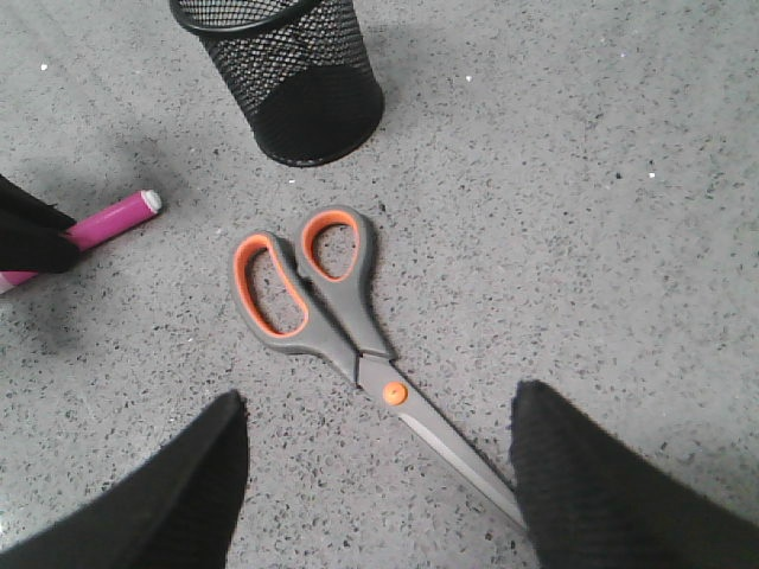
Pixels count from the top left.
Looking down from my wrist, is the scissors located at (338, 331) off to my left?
Yes.
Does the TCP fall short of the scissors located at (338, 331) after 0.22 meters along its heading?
No.
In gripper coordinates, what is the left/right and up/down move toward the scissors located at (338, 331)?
0.020 meters to the left / 0.050 meters down.
